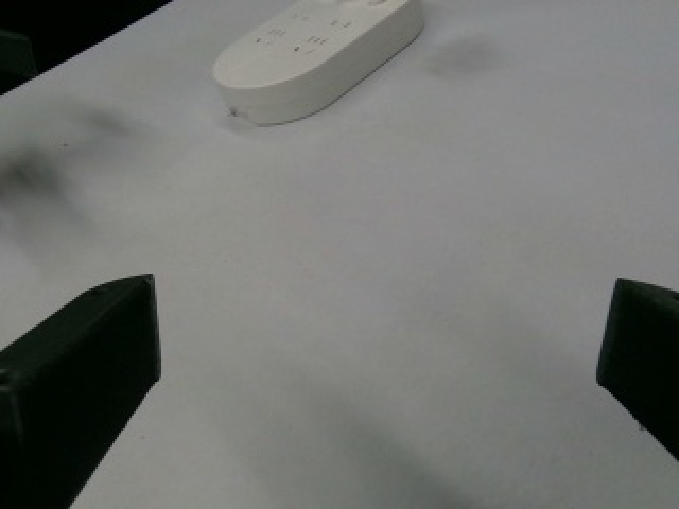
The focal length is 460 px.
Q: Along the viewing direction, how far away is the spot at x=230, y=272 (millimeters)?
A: around 236 mm
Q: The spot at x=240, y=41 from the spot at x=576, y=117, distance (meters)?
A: around 0.243 m
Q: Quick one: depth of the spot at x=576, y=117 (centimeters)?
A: around 24.8 cm
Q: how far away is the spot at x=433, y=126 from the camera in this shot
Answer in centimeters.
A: around 27.3 cm
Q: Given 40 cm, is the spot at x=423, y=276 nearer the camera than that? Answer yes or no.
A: yes
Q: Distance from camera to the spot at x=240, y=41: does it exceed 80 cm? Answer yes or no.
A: no
